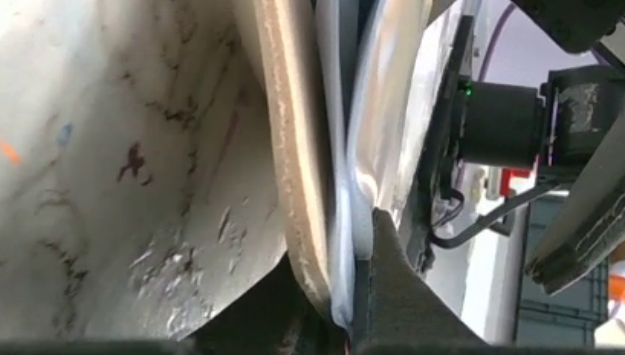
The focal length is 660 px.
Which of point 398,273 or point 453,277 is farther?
point 453,277

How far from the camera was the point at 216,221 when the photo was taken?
0.451 feet

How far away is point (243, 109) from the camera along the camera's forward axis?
14.2cm

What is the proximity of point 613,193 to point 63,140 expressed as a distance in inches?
4.04

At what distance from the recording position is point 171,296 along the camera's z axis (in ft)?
0.407

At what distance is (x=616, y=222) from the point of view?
0.129 m

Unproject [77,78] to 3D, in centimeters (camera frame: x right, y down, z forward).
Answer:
(-3.1, -1.3, 9.0)

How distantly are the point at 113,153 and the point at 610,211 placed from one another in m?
0.095

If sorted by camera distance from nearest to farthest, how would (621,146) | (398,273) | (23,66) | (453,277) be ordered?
1. (23,66)
2. (398,273)
3. (621,146)
4. (453,277)

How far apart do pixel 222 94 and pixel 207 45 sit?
0.041ft

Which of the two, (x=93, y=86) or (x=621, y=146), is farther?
(x=621, y=146)

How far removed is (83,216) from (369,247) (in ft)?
0.152

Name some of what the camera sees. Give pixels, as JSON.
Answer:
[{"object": "card holder", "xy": [271, 54]}]

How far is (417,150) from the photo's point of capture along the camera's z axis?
393 millimetres

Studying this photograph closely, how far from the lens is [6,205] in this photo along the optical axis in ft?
0.268

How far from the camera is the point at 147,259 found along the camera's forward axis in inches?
4.49

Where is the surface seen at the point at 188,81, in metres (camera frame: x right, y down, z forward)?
(-0.021, -0.017, 0.118)

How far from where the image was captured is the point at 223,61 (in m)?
0.131
